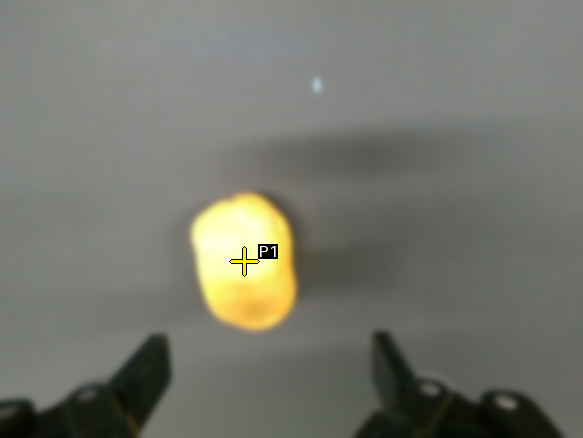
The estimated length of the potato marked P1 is 0.088 m.
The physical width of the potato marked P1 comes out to 0.061 m.
